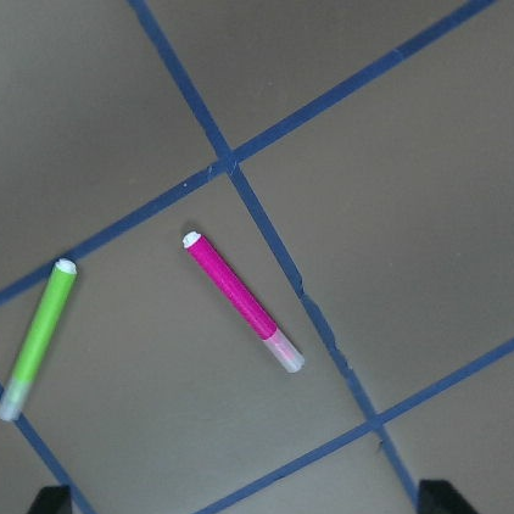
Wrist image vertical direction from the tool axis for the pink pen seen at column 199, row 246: up
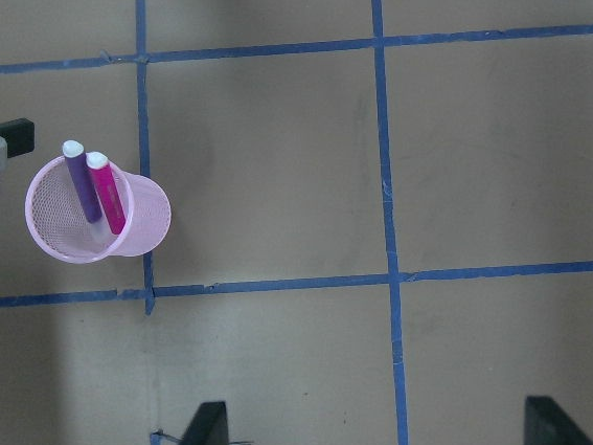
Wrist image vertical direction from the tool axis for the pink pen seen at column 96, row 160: up
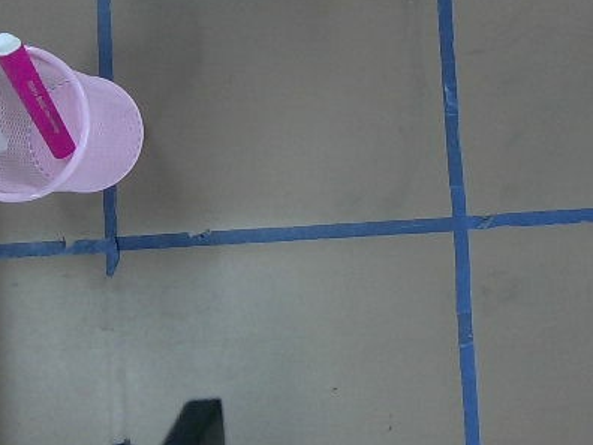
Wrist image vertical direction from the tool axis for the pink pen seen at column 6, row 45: up
